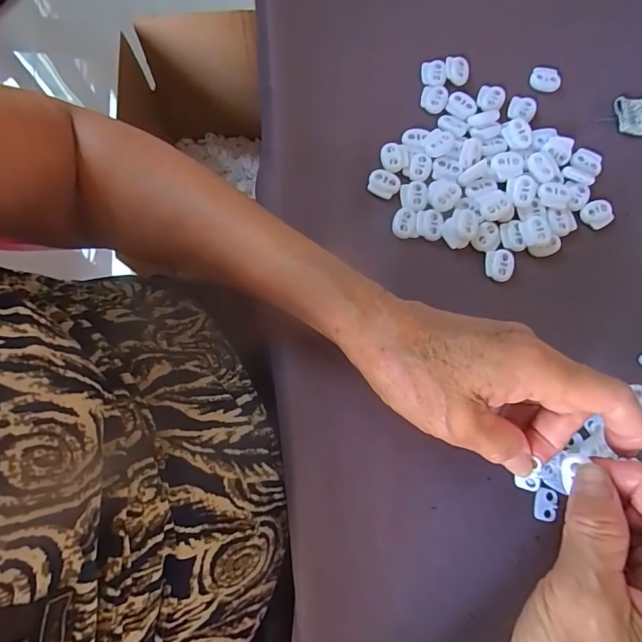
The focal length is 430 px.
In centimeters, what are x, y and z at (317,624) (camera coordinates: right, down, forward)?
(-0.2, 17.5, 24.9)

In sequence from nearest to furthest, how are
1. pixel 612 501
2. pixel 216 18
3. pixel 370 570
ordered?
1. pixel 612 501
2. pixel 370 570
3. pixel 216 18

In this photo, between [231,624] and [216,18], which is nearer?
[231,624]

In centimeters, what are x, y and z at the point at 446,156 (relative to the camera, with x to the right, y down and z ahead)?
(9.0, -11.7, 31.0)

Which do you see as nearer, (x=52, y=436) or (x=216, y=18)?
(x=52, y=436)

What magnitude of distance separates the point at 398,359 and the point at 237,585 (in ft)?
0.562

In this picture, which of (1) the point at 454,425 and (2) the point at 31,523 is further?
(1) the point at 454,425

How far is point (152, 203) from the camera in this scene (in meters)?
0.249

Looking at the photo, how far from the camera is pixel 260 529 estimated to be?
0.268 meters

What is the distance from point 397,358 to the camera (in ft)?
0.650

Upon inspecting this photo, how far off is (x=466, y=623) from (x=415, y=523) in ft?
0.195

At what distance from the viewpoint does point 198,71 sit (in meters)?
0.694

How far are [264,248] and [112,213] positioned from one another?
0.100m

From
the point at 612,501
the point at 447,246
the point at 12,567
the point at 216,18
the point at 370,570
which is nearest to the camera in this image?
the point at 12,567

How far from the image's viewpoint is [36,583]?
0.515 ft

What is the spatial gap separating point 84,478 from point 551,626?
7.72 inches

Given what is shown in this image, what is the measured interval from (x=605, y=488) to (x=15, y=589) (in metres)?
0.238

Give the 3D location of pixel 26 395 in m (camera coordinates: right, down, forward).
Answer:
(-0.109, 0.028, 0.161)

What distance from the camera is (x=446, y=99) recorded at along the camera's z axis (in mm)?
325

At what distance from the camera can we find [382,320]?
203 millimetres

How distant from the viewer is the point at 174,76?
0.697 metres

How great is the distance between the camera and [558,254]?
0.301m

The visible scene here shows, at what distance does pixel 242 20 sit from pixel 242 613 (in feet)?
2.317
